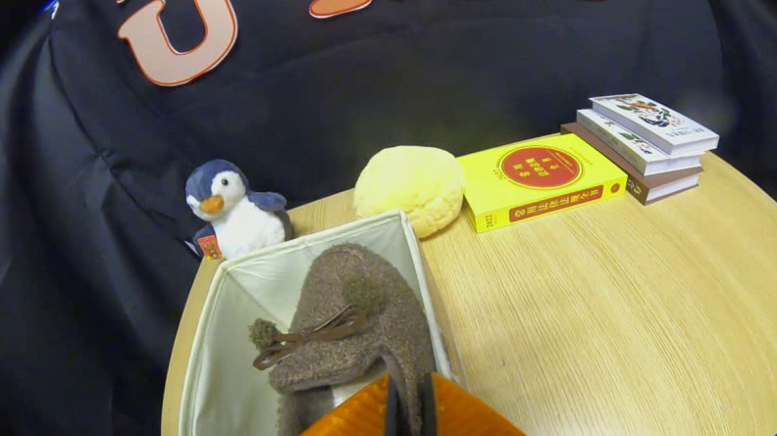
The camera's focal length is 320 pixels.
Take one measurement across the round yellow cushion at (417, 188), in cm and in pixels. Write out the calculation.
True size ≈ 14.5 cm
Edge pixels: (362, 170), (461, 203)
Apparent size = sqrt((461 - 362)^2 + (203 - 170)^2) = 104 px
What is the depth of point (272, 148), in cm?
62.2
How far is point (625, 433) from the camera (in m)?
0.20
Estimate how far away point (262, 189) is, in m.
0.70
